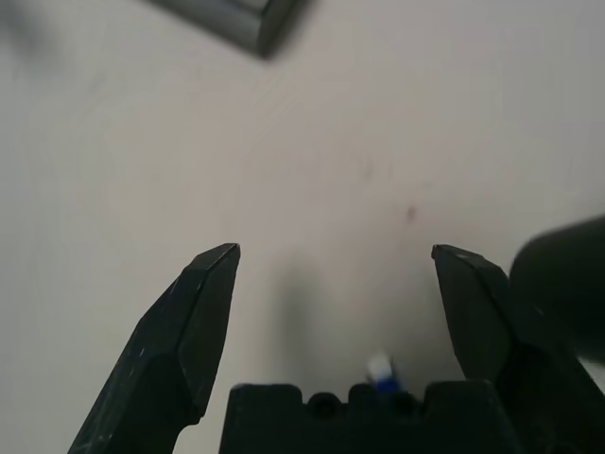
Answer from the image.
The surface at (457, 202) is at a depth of 186 millimetres.
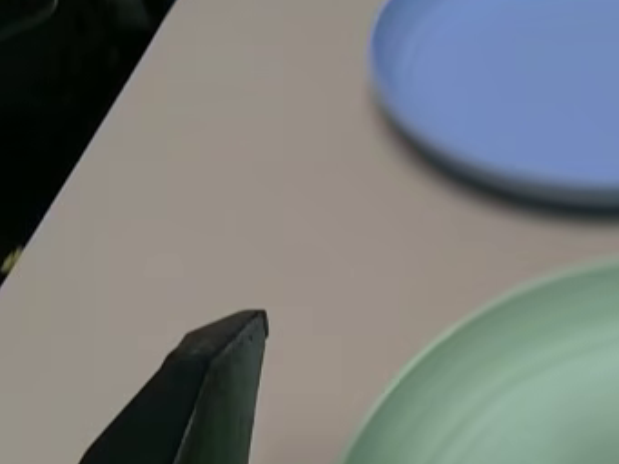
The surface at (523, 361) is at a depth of 207 millimetres.
